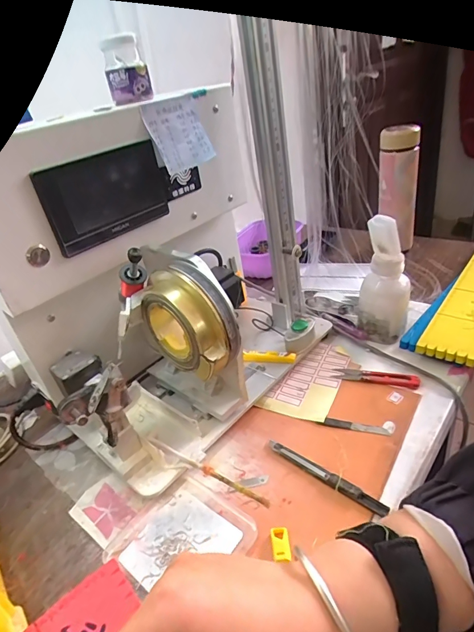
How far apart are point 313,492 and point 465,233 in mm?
2159

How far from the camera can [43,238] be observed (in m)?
0.378

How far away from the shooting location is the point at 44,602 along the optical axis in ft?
1.118

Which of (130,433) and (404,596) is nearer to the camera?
(404,596)

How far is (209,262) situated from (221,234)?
55 millimetres

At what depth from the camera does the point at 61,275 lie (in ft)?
1.281

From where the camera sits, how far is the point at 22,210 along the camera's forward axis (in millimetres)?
360

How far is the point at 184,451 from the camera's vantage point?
0.423 metres

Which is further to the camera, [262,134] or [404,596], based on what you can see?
[262,134]

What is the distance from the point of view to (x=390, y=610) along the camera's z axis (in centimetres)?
19.7

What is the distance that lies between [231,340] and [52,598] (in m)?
0.274

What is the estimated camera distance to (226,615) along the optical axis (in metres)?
0.186

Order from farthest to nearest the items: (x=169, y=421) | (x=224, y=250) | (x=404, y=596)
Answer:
(x=224, y=250), (x=169, y=421), (x=404, y=596)

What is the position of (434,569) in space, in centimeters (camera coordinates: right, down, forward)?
(10.5, 13.4, 20.9)

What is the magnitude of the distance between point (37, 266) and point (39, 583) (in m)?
0.289

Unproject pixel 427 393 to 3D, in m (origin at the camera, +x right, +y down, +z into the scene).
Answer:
(0.221, 0.090, 0.457)

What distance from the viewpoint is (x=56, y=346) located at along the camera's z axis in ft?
1.497

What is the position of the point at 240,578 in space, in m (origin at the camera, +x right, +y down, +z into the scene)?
(0.002, 0.136, 0.204)

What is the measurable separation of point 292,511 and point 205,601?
0.198 metres

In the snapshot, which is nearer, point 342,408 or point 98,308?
point 342,408

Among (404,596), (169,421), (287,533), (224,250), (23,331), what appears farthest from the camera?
(224,250)

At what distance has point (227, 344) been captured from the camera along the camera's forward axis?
14.71 inches

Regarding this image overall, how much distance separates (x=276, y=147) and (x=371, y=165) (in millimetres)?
221
